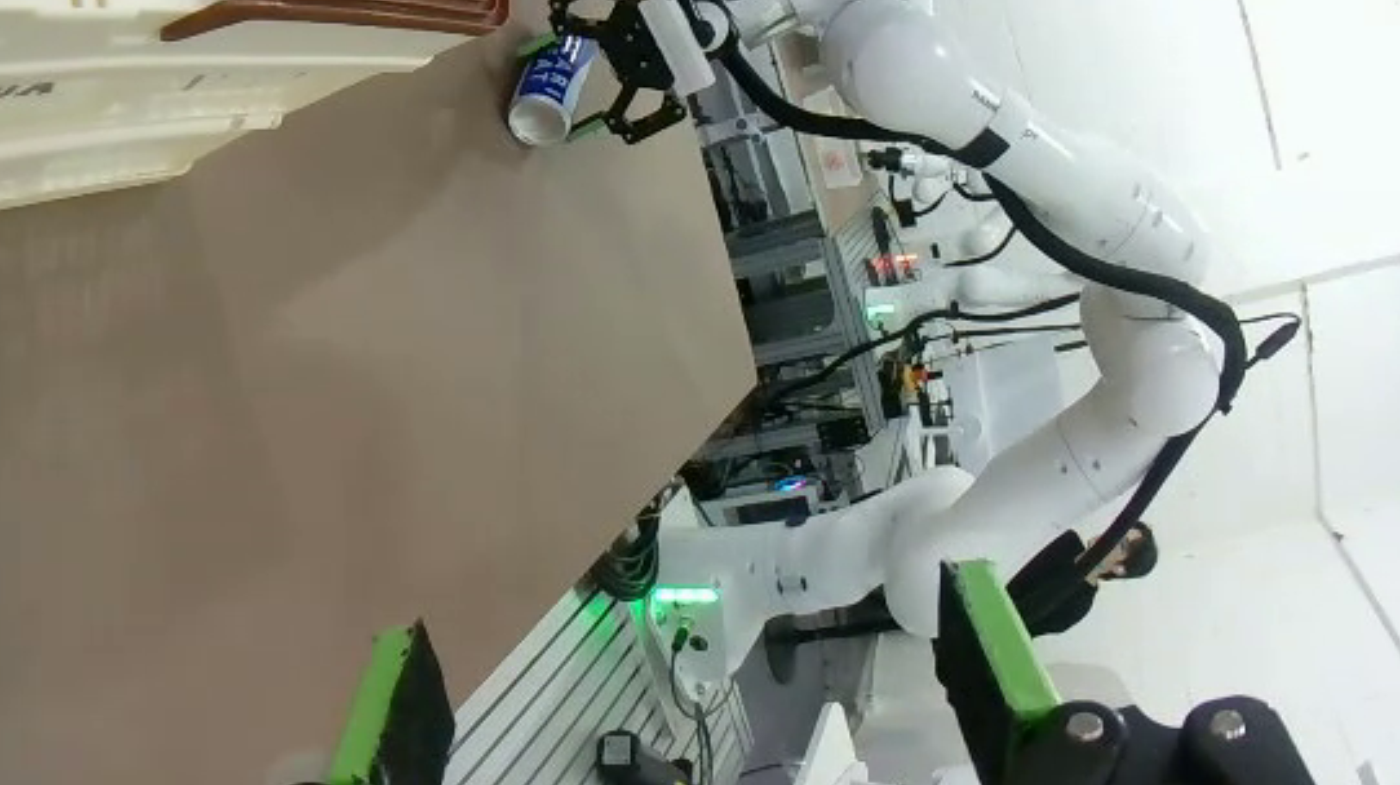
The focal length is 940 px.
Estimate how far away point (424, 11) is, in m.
0.292
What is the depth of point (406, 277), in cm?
58.4
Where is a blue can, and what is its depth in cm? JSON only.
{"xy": [554, 76], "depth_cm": 73.1}
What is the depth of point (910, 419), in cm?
311.6
